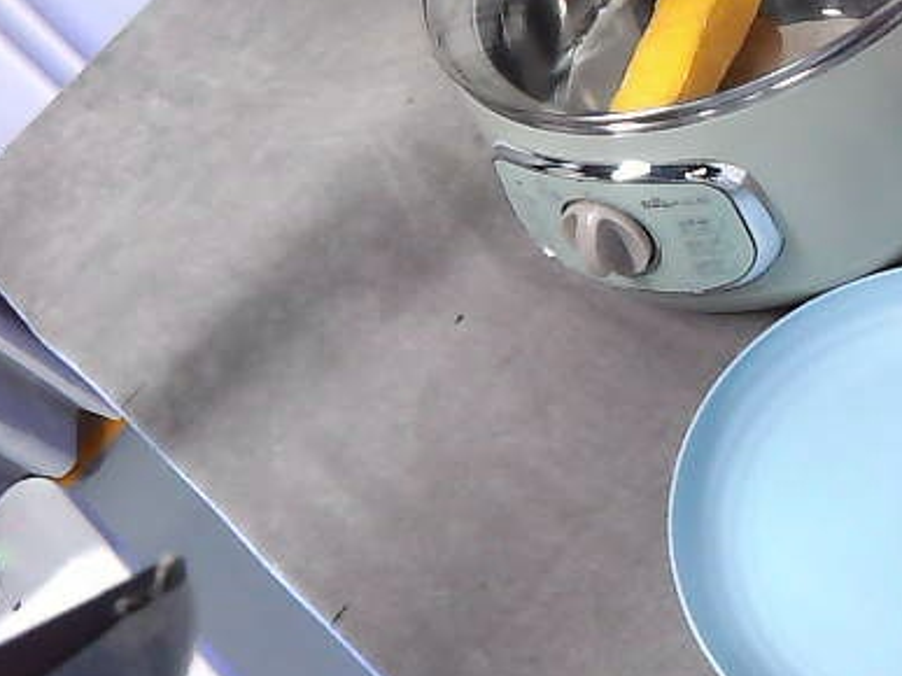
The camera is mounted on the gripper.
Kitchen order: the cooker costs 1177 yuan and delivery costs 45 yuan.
Operator: Distance from the end of the fingers to the spot at (686, 26), please. Roughly is fine.
Robot: 38 centimeters
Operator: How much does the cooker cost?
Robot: The cooker costs 1177 yuan.
Operator: As viewed from the wrist camera, by how much is the steamer at (828, 131) above or below the gripper's line? Roughly is fine.
Robot: 2 centimeters up
Operator: For the steamer at (828, 131), what's the left/right correction for the gripper? Roughly is fine.
Robot: 9 centimeters right
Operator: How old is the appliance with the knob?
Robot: The photo doesn't show how old it is, so I can't tell.
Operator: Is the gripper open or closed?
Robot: I can't tell for sure, because only part of what looks like the gripper shows at the left edge.
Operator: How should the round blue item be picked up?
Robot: Grip it by the rim
